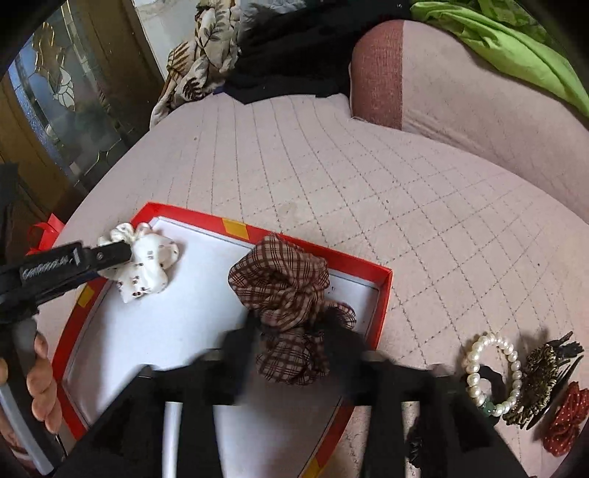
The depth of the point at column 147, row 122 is 71.5 cm.
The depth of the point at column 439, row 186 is 20.6 cm.
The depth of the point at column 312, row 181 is 23.6 cm.
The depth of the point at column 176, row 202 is 25.8 cm.
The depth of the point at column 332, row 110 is 33.9 cm.
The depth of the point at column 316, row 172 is 24.3 cm.
